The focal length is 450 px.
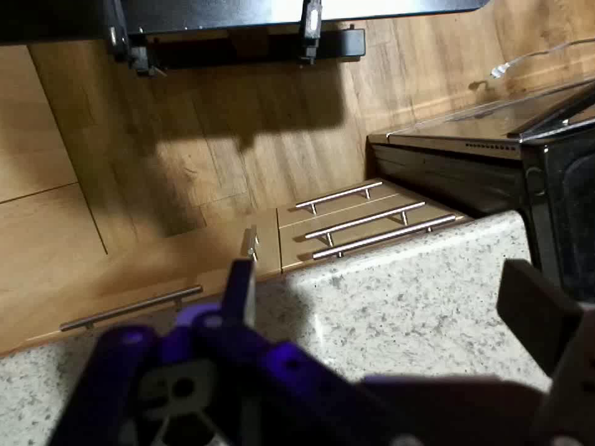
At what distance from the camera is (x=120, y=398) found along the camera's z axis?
87 millimetres

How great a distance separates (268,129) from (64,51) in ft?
1.915

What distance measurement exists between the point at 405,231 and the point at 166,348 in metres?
0.520

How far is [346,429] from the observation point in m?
0.072

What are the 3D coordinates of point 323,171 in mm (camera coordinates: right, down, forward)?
(75, -149, 1328)

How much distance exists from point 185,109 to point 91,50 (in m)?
0.288

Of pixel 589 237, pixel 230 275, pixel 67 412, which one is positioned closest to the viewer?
pixel 67 412

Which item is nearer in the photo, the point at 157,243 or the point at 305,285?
the point at 305,285

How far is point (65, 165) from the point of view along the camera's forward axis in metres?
1.222

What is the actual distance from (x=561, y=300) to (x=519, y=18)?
140.6cm

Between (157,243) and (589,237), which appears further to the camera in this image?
(157,243)

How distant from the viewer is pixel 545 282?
0.138 meters

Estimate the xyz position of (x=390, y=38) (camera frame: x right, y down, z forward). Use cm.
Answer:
(25.8, -51.3, 126.7)

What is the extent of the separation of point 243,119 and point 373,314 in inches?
33.58

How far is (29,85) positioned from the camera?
46.34 inches

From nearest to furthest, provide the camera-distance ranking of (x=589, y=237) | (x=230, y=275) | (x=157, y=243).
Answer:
(x=230, y=275) < (x=589, y=237) < (x=157, y=243)

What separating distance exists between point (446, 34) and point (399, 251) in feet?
3.125

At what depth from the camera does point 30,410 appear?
1.779ft

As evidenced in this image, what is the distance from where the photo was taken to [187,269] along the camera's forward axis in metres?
0.872

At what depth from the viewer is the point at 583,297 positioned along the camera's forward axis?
21.48 inches

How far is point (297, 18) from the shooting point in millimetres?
624

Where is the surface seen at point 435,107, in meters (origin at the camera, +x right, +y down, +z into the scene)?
(0.395, -0.332, 1.312)

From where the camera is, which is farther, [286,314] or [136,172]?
[136,172]
